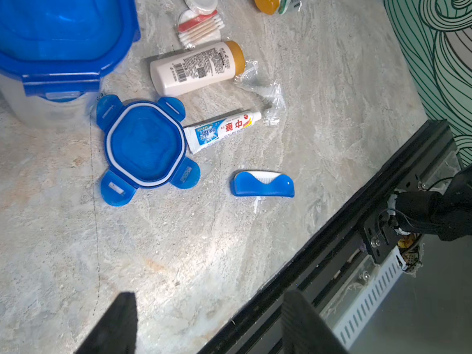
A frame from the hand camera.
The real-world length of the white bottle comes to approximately 11.7 centimetres.
